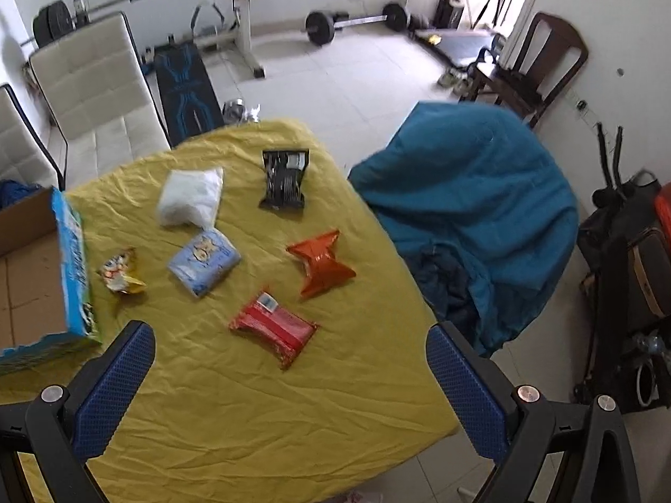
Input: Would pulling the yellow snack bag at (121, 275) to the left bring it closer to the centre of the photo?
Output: no
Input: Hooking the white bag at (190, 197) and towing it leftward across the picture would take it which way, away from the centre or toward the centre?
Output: away from the centre
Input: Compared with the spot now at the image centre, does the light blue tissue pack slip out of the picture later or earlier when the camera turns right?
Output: earlier
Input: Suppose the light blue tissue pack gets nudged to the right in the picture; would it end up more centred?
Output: yes
